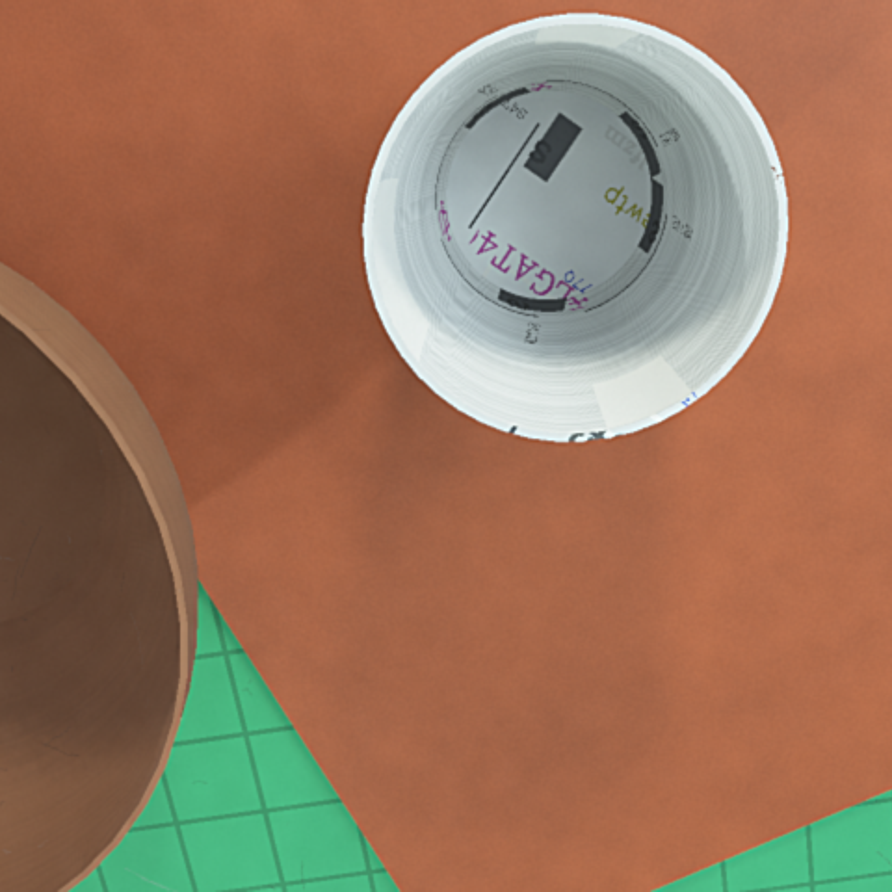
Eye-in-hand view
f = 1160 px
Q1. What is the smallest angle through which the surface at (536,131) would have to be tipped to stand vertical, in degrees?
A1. 90

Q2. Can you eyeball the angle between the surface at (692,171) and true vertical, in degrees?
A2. 14

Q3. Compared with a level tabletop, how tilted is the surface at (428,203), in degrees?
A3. 75

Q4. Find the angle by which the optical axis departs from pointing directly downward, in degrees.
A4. 19

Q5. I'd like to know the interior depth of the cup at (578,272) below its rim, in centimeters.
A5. 7

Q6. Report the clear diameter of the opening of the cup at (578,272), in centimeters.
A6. 8

